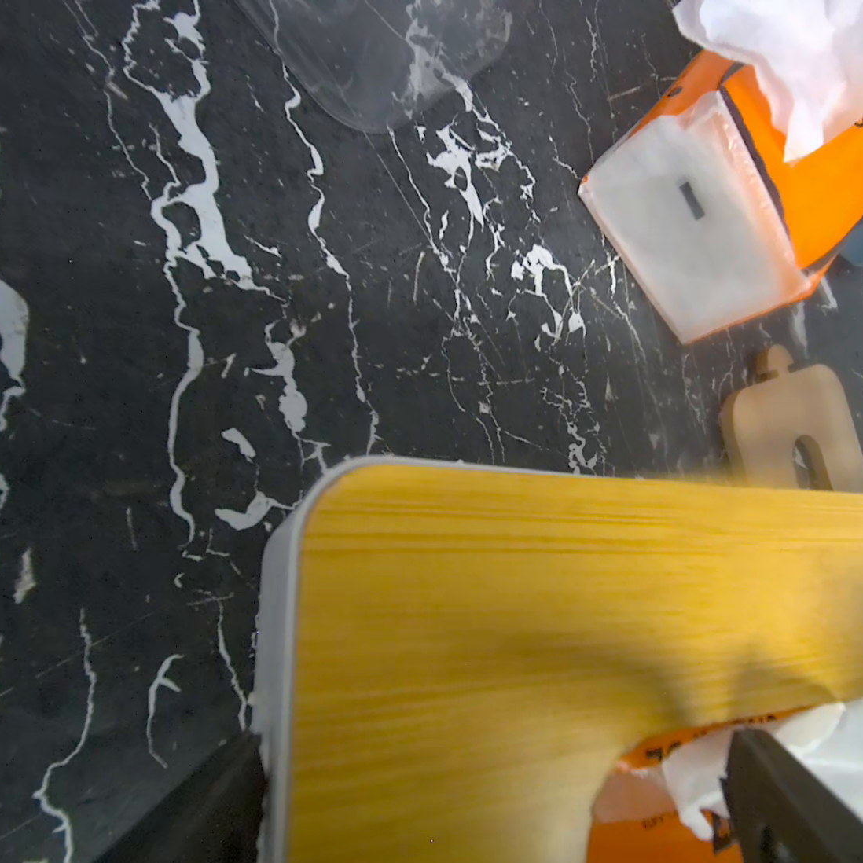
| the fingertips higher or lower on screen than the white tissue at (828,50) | Lower |
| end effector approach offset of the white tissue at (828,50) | 19.7 cm |
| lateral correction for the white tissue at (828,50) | Right |
